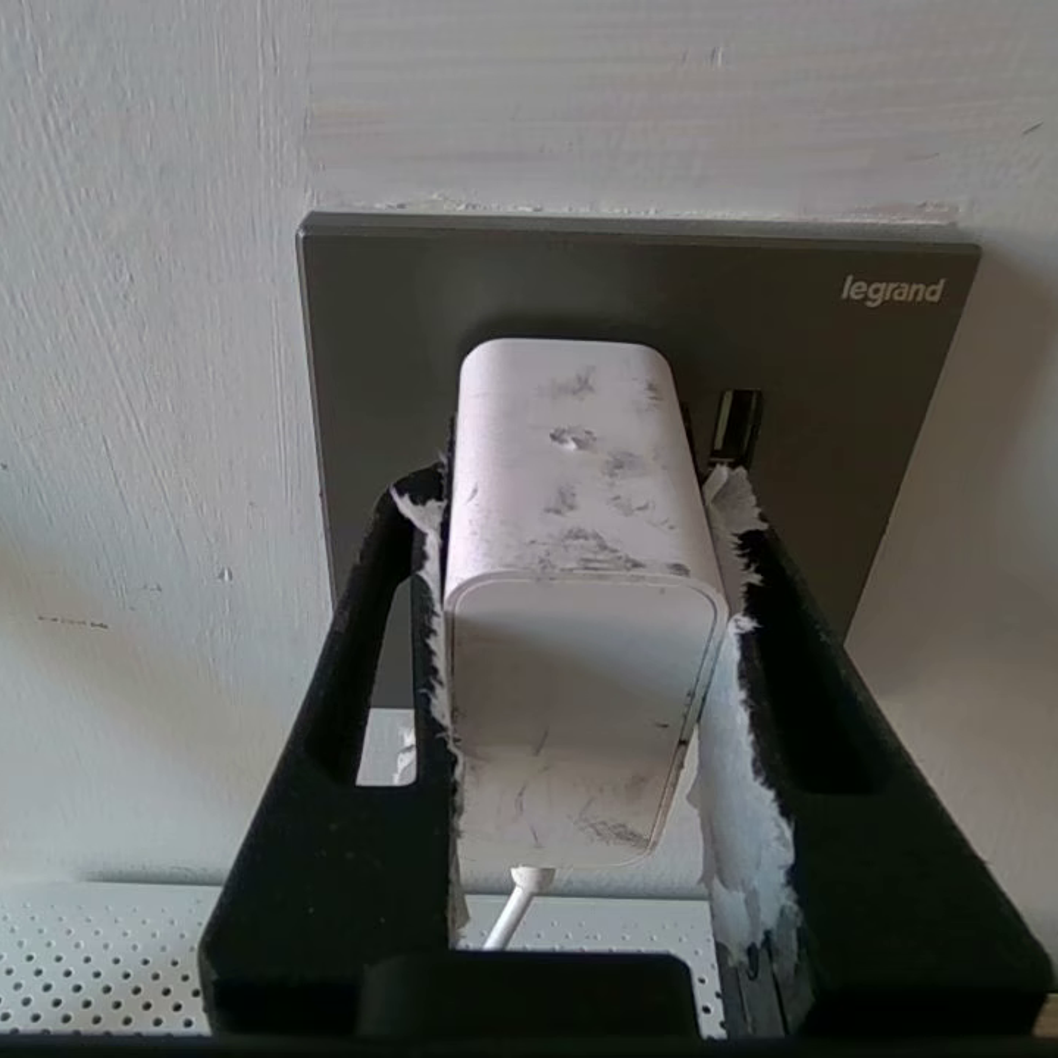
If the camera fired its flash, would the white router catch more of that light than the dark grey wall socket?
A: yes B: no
B
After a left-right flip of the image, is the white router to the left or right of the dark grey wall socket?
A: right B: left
A
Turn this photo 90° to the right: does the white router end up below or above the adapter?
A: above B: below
A
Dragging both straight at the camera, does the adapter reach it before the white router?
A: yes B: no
A
